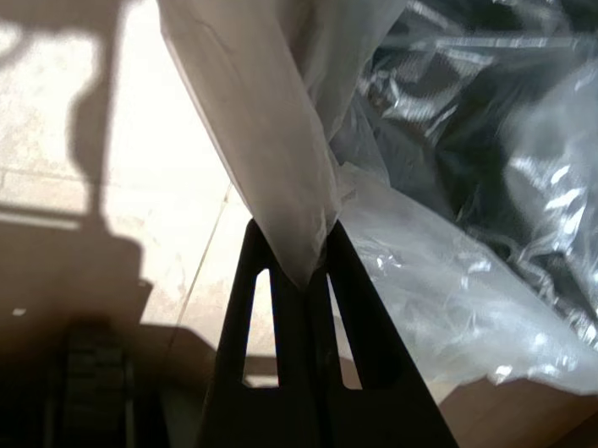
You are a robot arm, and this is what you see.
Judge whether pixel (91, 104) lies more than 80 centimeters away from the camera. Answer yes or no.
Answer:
no
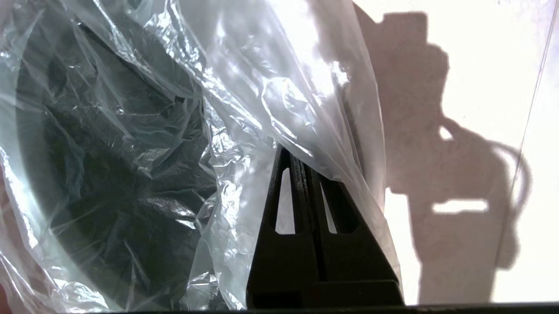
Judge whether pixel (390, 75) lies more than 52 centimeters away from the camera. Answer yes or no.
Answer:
no
